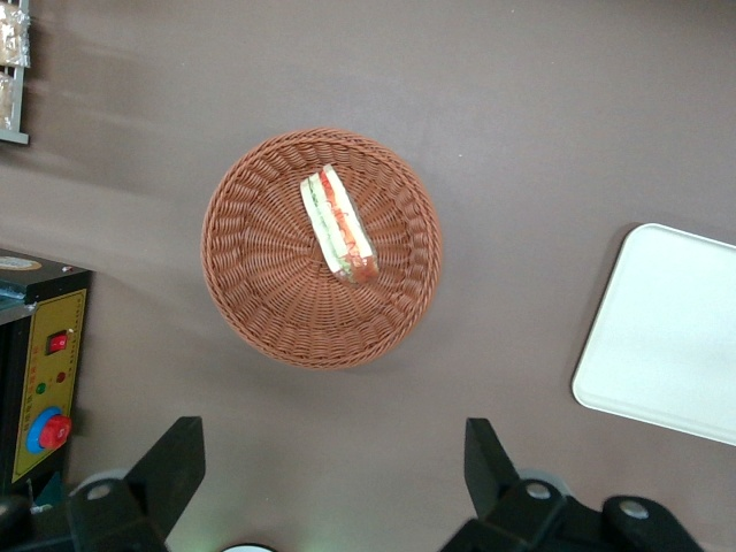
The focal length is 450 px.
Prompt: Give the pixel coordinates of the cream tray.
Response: x=674, y=335

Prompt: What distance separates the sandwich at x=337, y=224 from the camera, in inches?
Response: The sandwich at x=337, y=224 sits 19.2 inches from the camera.

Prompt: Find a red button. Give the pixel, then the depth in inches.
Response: x=56, y=343, 22.0 inches

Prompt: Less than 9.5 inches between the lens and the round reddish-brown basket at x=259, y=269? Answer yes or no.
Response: no

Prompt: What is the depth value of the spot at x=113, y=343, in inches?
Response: Measured from the camera, the spot at x=113, y=343 is 24.4 inches away.

